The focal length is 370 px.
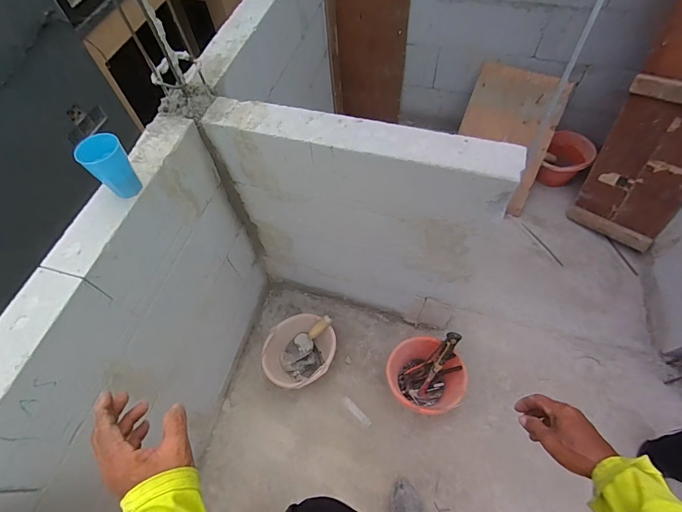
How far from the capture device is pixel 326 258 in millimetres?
1271

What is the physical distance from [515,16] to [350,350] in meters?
1.54

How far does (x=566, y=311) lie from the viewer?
4.724 feet

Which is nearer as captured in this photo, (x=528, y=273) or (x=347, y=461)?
(x=347, y=461)

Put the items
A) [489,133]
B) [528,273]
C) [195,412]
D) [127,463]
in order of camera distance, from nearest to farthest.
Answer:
[127,463], [195,412], [528,273], [489,133]

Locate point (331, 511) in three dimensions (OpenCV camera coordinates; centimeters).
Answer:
(-1.8, 47.4, 68.5)

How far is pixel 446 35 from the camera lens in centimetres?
169.0

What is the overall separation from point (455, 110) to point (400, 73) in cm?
34.4

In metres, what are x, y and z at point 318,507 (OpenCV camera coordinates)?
(-0.044, 0.479, 0.701)

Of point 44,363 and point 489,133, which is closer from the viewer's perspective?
point 44,363

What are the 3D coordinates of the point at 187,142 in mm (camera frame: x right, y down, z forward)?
(-354, -261, 852)

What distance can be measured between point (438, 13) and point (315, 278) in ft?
4.25

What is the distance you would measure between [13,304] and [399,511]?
1099 millimetres

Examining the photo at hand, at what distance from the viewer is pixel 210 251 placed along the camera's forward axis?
3.445 feet

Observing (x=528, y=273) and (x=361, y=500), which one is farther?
(x=528, y=273)

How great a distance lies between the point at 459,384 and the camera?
3.898 feet

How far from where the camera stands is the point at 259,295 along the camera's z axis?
142.8 centimetres

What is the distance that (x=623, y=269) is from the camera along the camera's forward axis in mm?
1499

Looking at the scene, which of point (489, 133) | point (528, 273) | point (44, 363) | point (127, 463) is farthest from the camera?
point (489, 133)

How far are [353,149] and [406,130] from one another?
0.13 meters

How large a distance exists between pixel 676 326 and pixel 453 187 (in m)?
1.05

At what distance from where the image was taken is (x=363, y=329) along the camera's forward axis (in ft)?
4.73

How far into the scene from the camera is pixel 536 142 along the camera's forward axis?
1.67 m
